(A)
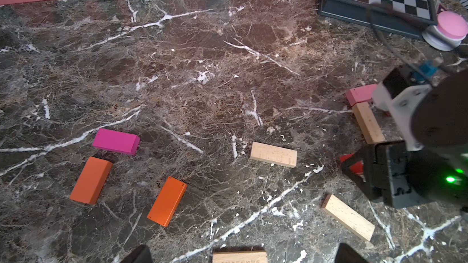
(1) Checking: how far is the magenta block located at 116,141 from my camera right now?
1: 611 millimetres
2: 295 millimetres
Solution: 2
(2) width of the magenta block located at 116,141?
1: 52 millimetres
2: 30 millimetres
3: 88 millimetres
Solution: 2
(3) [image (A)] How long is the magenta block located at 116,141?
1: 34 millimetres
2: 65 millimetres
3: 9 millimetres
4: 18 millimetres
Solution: 2
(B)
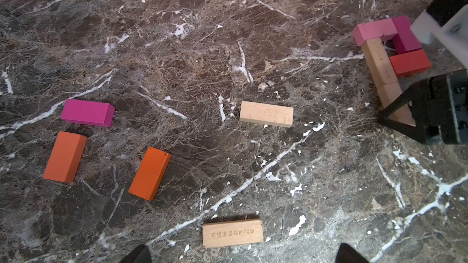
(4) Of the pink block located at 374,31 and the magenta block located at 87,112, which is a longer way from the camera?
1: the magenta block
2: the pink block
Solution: 2
